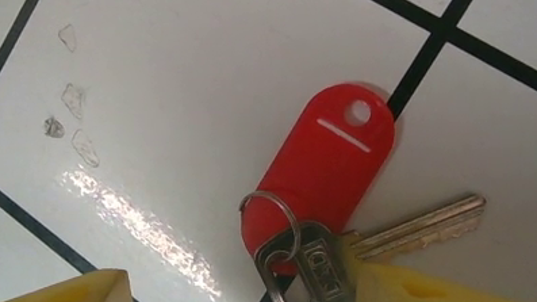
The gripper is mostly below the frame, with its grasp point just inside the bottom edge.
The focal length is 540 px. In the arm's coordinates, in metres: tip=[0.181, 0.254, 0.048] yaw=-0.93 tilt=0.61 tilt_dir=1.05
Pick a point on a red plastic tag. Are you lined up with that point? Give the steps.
Red plastic tag: pixel (323, 153)
Going straight down, the gripper lands at: (281, 255)
Error right in the picture ~ 0.010 m
Error up in the picture ~ 0.024 m
Picture right, in the arm's axes = (cos(yaw), sin(yaw)) = (cos(-0.93), sin(-0.93)) = (0.598, -0.802)
Picture up, in the arm's axes = (-sin(yaw), cos(yaw)) = (0.802, 0.598)
Move = error right * picture right + error up * picture up = 0.010 * (0.598, -0.802) + 0.024 * (0.802, 0.598) = (0.025, 0.006) m
New position = tip + move = (0.181, 0.254) + (0.025, 0.006) = (0.206, 0.260) m
Length of the move = sqrt(0.025**2 + 0.006**2) = 0.026 m
Lined up (within 0.02 m)? 0.026 >= 0.02, so no
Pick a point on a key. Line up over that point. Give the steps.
Key: pixel (314, 271)
Going straight down, the gripper lands at: (281, 255)
Error right in the picture ~ 0.008 m
Error up in the picture ~ -0.003 m
Picture right, in the arm's axes = (cos(yaw), sin(yaw)) = (cos(-0.93), sin(-0.93)) = (0.598, -0.802)
Picture up, in the arm's axes = (-sin(yaw), cos(yaw)) = (0.802, 0.598)
Move = error right * picture right + error up * picture up = 0.008 * (0.598, -0.802) + (-0.003) * (0.802, 0.598) = (0.002, -0.008) m
New position = tip + move = (0.181, 0.254) + (0.002, -0.008) = (0.183, 0.246) m
Length of the move = sqrt(0.002**2 + (-0.008)**2) = 0.008 m
Lined up before moving (within 0.02 m)? 0.008 < 0.02, so yes
